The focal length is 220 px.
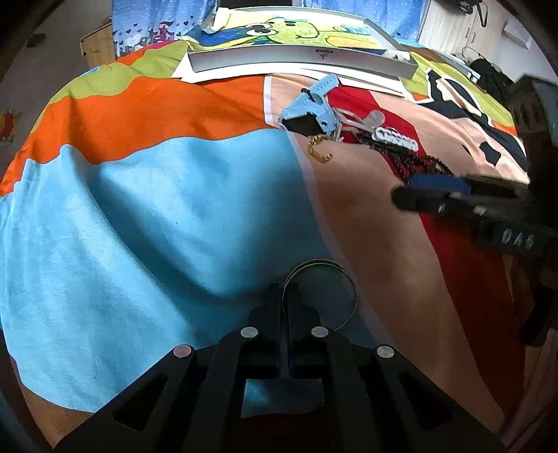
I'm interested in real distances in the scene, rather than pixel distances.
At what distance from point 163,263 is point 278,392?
93 mm

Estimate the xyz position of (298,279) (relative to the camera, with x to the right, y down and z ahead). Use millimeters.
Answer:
(10, 25, 117)

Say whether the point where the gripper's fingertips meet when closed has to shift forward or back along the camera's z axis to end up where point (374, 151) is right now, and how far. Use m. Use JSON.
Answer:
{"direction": "forward", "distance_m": 0.035}

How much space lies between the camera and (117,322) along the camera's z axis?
3.12 inches

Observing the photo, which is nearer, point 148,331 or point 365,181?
point 148,331

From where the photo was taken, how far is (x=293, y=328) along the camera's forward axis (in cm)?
8.2

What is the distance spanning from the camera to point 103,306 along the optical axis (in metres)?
0.078

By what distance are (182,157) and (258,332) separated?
12.9 centimetres

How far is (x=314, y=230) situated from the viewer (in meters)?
0.129

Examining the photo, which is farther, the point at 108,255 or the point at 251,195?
the point at 251,195

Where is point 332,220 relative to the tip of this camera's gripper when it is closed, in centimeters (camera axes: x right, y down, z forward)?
(3.3, -4.4, 0.1)

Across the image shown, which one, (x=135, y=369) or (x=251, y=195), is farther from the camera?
(x=251, y=195)

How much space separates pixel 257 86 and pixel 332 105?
0.325 ft

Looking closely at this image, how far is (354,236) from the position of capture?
0.129 m

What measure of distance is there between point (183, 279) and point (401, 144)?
223 millimetres

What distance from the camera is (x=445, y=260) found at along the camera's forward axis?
125 millimetres

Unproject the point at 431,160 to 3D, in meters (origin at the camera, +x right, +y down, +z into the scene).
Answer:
(0.185, -0.091, 0.204)

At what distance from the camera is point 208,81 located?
0.223 meters

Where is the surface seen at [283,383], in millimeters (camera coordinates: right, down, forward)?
(2, 75, 89)

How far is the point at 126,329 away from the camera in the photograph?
0.080 metres

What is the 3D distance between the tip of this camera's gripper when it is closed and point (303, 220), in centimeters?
4.6

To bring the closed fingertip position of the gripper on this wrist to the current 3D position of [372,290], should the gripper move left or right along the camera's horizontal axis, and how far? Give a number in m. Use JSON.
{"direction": "right", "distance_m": 0.054}

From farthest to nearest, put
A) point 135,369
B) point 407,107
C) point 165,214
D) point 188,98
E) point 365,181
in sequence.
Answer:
point 407,107 → point 188,98 → point 365,181 → point 165,214 → point 135,369

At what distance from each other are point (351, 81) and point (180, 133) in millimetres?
262

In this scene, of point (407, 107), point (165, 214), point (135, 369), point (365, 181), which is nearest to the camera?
point (135, 369)

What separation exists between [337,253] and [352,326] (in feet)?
0.144

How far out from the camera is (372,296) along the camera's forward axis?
0.369 feet
